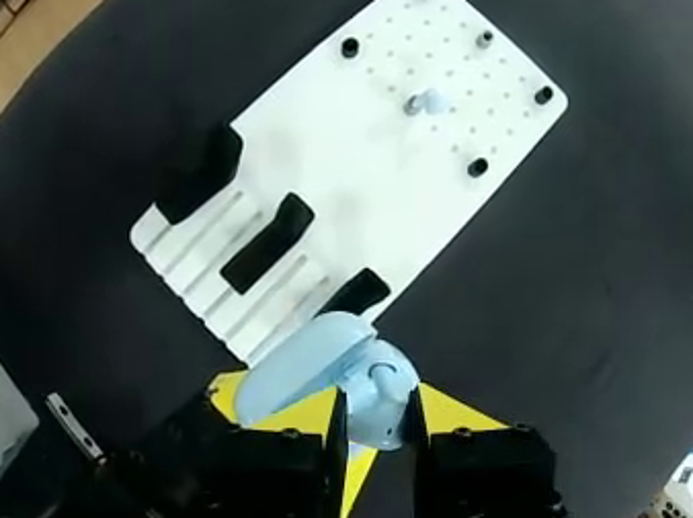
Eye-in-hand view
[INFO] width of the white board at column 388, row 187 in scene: 16 cm.
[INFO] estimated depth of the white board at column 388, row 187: 28 cm.
